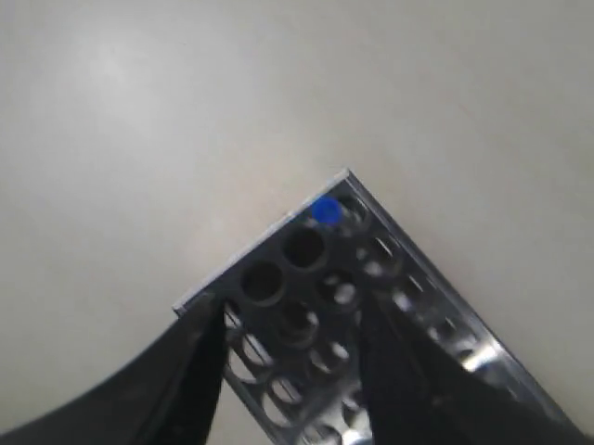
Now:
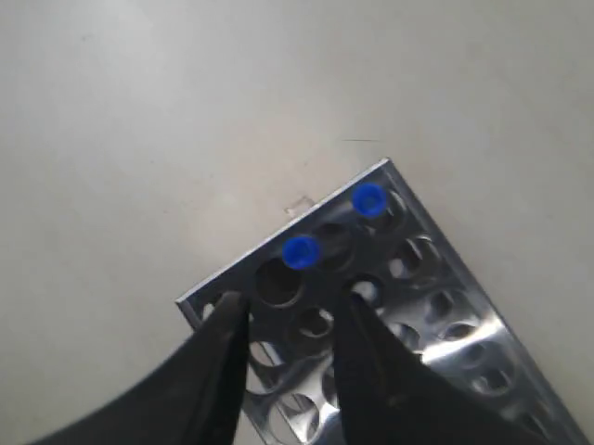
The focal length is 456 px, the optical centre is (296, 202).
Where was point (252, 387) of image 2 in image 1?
[246, 376]
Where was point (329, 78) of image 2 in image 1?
[301, 108]
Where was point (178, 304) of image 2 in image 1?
[176, 311]
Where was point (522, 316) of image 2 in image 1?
[491, 308]
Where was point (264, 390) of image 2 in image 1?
[256, 380]
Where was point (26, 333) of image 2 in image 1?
[35, 359]
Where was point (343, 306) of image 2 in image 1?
on the gripper
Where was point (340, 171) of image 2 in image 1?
[316, 188]
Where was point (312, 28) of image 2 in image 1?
[283, 66]
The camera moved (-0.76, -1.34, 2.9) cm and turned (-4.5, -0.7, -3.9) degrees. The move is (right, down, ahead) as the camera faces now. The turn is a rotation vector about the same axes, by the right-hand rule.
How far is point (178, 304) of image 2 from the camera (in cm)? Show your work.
In image 1: (176, 311)
Lens distortion: small
Corrected for the turn = (176, 311) rotated by (4.5, 0.7, 3.9) degrees = (178, 265)
Parallax in y = 265 - 304 = -39 px
Pixels from centre = 265 - 202 = 63 px
Depth = (focal length * move down - pixels from centre * move ahead) / parallax = (456 * (-1.34) - 63 * 2.9) / (-39) = (-611.04 - 182.7) / (-39) = -793.74 / (-39) = 20.4 cm
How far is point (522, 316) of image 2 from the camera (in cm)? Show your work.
In image 1: (491, 308)
Lens distortion: small
Corrected for the turn = (491, 308) rotated by (4.5, 0.7, 3.9) degrees = (488, 284)
Parallax in x = 488 - 522 = -34 px
Pixels from centre = 488 - 296 = 192 px
Depth = (focal length * move right - pixels from centre * move ahead) / parallax = (456 * (-0.76) - 192 * 2.9) / (-34) = (-346.56 - 556.8) / (-34) = -903.36 / (-34) = 26.6 cm
